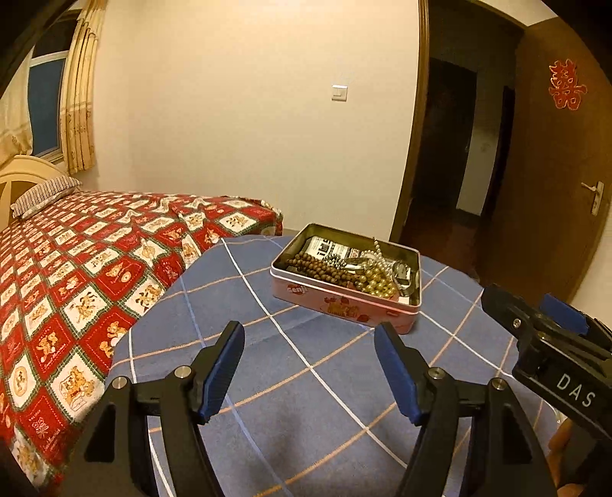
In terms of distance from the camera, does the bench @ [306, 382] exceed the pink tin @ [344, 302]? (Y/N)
N

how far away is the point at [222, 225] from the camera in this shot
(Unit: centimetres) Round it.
51 cm

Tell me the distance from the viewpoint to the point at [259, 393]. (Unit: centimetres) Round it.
20 cm

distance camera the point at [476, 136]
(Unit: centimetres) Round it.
211 cm

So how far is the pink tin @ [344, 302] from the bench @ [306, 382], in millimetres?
109 mm

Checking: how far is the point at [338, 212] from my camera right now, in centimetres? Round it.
150 cm

